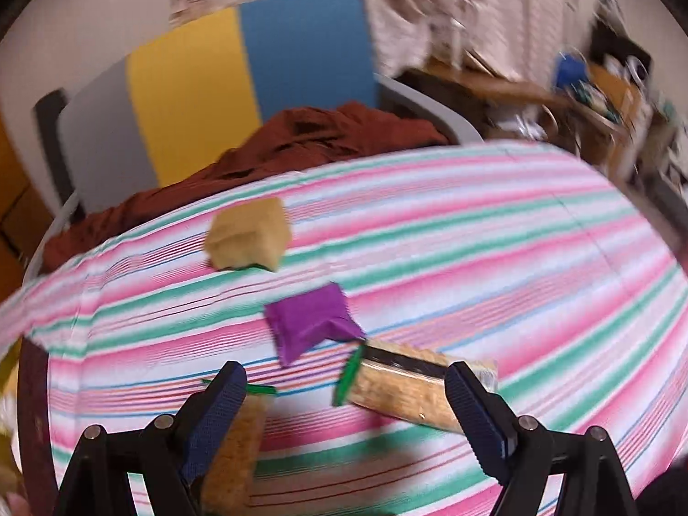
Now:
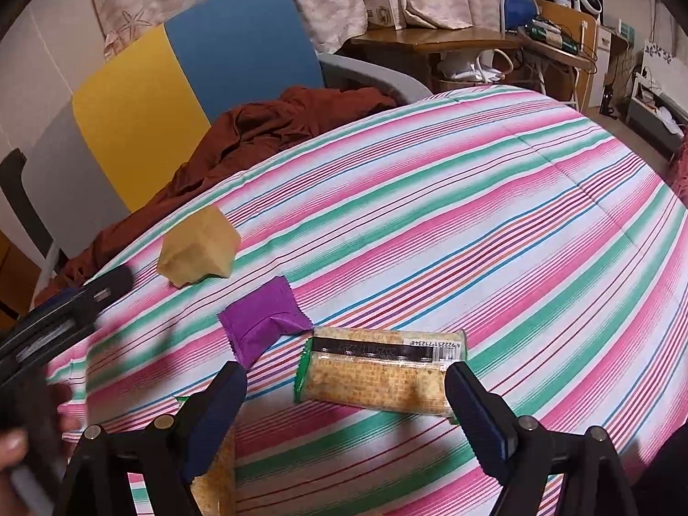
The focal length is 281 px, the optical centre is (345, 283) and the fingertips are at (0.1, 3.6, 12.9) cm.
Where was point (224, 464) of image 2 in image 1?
[253, 455]
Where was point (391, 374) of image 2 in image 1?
[435, 391]
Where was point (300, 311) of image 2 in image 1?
[351, 319]
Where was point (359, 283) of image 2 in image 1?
[409, 304]
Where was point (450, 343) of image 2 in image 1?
[488, 371]
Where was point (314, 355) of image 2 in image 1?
[364, 363]
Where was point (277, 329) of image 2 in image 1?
[327, 332]
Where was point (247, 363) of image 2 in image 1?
[289, 359]
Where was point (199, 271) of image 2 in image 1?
[248, 257]
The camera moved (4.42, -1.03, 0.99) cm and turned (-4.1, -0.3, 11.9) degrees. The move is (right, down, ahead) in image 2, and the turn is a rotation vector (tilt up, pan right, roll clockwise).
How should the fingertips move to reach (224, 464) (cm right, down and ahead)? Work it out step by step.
Same point in image 1: (253, 455)
Lens distortion: too large to triangulate
Depth ≈ 14.7 cm
Right of the camera ≈ -8.1 cm
Down from the camera ≈ 12.1 cm
Offset = (right, down, depth) - fingertips = (-8.1, 12.1, 14.7) - (0.1, 3.6, 12.9) = (-8.2, 8.5, 1.8) cm
Between the fingers? no
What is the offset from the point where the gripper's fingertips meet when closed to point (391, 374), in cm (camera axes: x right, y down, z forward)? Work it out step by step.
Same point in image 1: (435, 391)
Lens distortion: too large to triangulate
Depth ≈ 16.0 cm
Right of the camera ≈ 2.8 cm
Down from the camera ≈ 5.4 cm
Offset = (right, down, depth) - fingertips = (2.8, 5.4, 16.0) - (0.1, 3.6, 12.9) = (2.7, 1.8, 3.1) cm
Between the fingers? no
